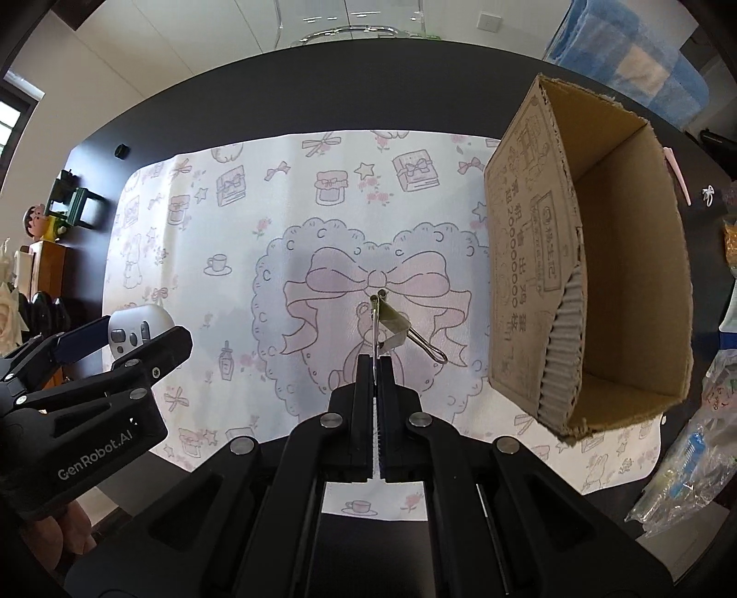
Measured from the camera, point column 471, row 233 is 17.3 centimetres away.
In the real scene, point column 451, row 280 and point column 153, row 298 are separated by 24.0 centimetres, point to point.
The distance between the lens and point column 327, row 243 is 17.7 centimetres.
The distance between the lens and point column 336, row 123 is 17.8 centimetres.
The z-distance from the camera to point column 451, row 280 is 17.5 centimetres.
The image puts point column 295, row 170 at a depth of 17.7 centimetres.
Taking depth into account, point column 327, row 243 and point column 295, row 170 are 6.0 centimetres apart.
